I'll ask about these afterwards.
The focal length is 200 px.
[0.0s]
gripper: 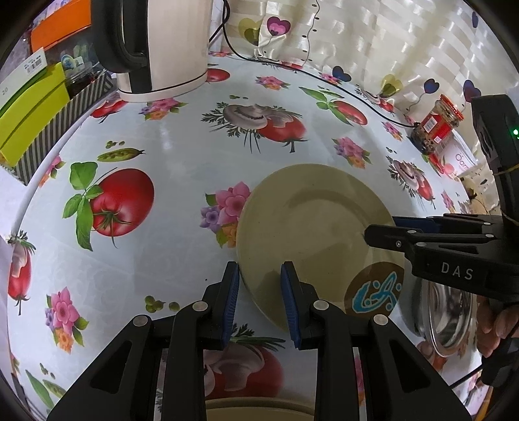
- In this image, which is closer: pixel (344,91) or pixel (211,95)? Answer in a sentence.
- Pixel (211,95) is the nearer one.
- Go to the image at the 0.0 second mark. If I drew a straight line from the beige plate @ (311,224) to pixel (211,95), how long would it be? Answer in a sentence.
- It's about 21.1 cm.
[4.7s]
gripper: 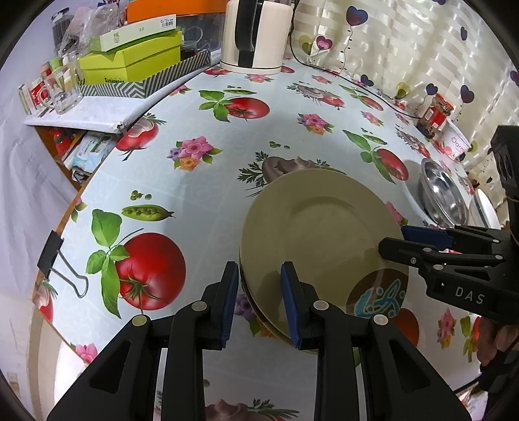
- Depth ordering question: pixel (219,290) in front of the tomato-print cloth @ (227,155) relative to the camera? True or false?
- True.
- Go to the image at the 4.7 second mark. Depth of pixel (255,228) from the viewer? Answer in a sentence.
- The depth is 13.3 cm.
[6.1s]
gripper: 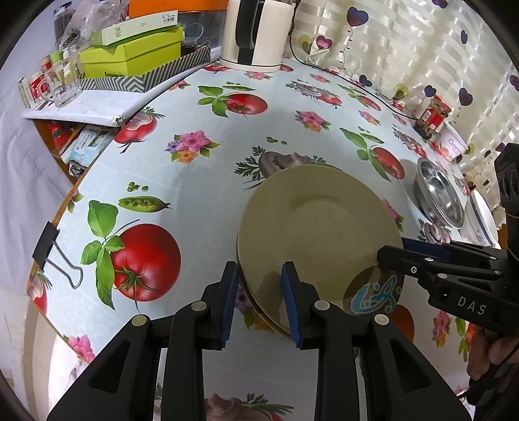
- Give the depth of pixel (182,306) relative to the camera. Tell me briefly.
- Maybe 13.2 cm.
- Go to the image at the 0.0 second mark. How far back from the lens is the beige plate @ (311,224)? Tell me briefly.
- About 15.4 cm from the camera.
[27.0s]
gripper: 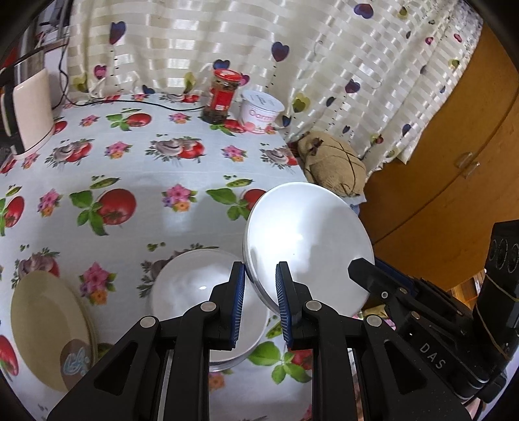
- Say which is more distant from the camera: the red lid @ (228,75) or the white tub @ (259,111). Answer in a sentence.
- My answer is the white tub.
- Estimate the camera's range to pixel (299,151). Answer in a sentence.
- It's about 71.8 cm away.
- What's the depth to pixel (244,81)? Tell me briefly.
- About 50.5 cm from the camera.
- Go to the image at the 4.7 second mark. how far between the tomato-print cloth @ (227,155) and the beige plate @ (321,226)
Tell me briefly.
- Around 12.7 cm.
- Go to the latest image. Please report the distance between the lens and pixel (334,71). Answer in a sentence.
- The depth is 46.8 cm.
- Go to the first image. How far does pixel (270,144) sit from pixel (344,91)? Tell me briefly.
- Roughly 27.4 cm in a straight line.
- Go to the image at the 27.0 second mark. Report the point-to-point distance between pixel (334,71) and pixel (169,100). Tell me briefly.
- About 50.5 cm, straight-line.
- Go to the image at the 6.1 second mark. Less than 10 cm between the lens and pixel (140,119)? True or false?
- False.
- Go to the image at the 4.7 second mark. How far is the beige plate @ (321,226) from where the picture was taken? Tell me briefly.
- Somewhere near 15.5 cm.
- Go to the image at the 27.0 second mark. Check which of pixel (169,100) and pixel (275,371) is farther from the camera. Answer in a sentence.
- That would be pixel (169,100).
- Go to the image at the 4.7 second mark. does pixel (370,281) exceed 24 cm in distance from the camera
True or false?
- False.
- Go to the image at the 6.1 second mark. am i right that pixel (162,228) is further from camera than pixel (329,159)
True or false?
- False.
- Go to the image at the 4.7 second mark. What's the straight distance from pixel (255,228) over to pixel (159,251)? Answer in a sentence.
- The distance is about 8.7 cm.
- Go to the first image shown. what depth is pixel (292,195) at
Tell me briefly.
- 15.6 cm, roughly.
